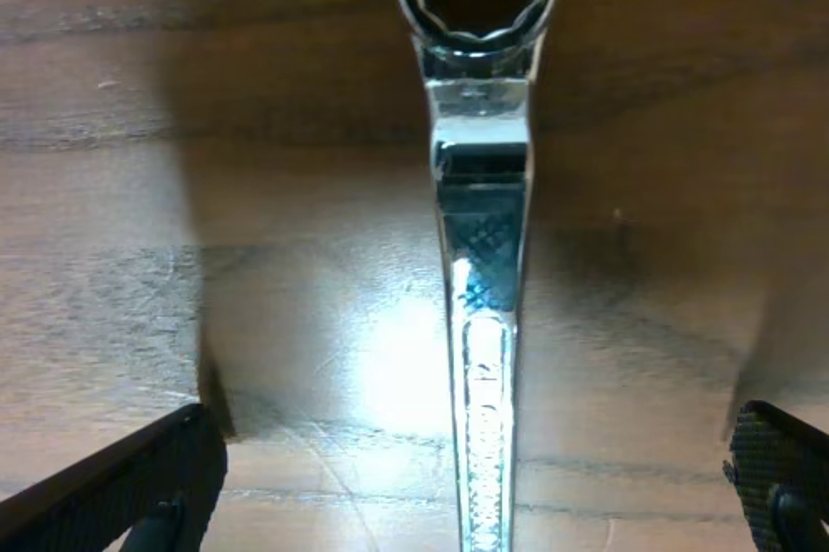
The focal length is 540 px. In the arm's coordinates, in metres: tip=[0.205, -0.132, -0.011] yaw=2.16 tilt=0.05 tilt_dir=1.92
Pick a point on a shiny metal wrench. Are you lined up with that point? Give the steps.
Shiny metal wrench: pixel (481, 235)
Going straight down, the gripper lands at: (465, 441)
Offset right in the picture ≈ 0.002 m
Offset up in the picture ≈ 0.042 m
Picture right, in the arm's axes = (cos(yaw), sin(yaw)) = (cos(2.16), sin(2.16)) = (-0.556, 0.831)
Picture up, in the arm's axes = (-sin(yaw), cos(yaw)) = (-0.831, -0.556)
Move = offset right * picture right + offset up * picture up = 0.002 * (-0.556, 0.831) + 0.042 * (-0.831, -0.556) = (-0.036, -0.022) m
New position = tip + move = (0.205, -0.132) + (-0.036, -0.022) = (0.169, -0.154) m
Length of the move = sqrt((-0.036)^2 + (-0.022)^2) = 0.042 m
Lined up (within 0.02 m)? 0.042 >= 0.02, so no
